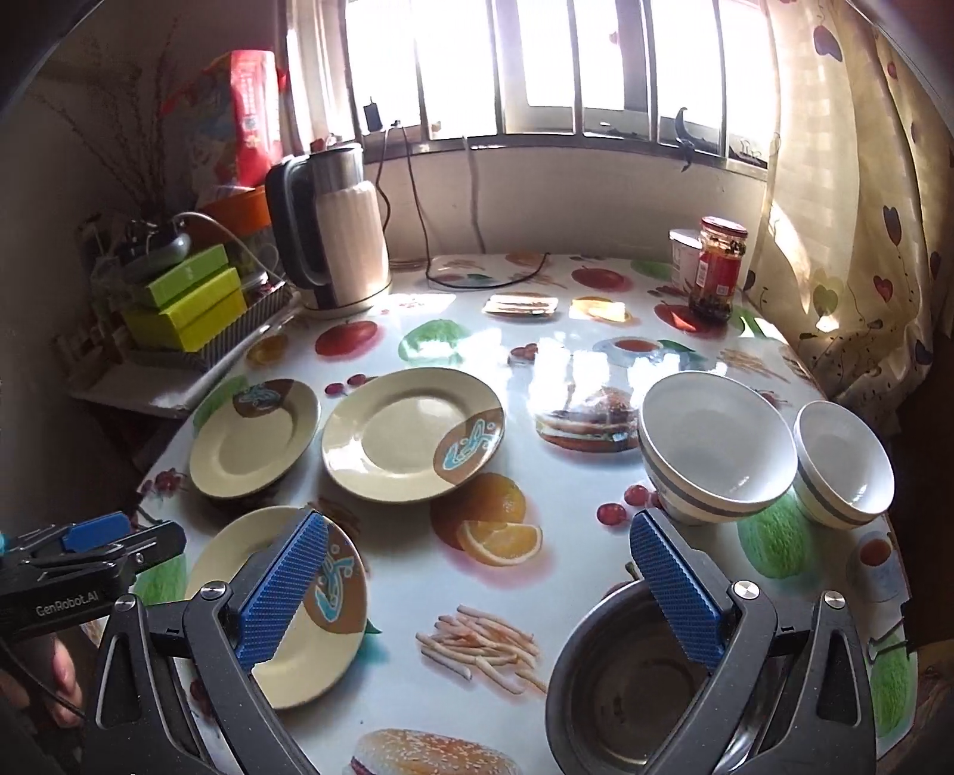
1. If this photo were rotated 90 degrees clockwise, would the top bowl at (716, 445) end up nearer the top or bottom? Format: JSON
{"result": "bottom"}
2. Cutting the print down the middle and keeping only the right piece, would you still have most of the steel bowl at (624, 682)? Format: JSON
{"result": "yes"}
